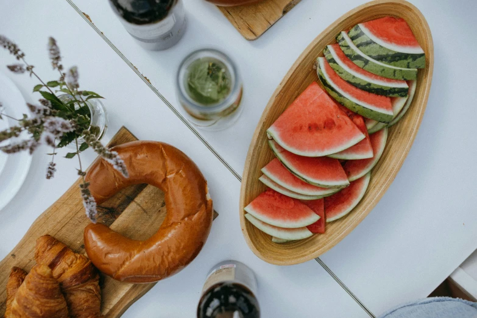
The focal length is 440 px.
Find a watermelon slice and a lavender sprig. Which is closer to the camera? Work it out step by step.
Watermelon slice: pixel (314, 126), depth ≈ 55.0 cm
Lavender sprig: pixel (106, 153), depth ≈ 43.9 cm
Comparison: 43.9 < 55.0
Answer: lavender sprig
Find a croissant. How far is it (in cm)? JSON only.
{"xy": [72, 276], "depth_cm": 56.4}
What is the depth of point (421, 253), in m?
0.635
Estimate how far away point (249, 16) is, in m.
0.604
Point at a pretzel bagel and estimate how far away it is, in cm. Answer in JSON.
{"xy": [173, 227], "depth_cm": 55.9}
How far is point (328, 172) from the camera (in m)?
0.554
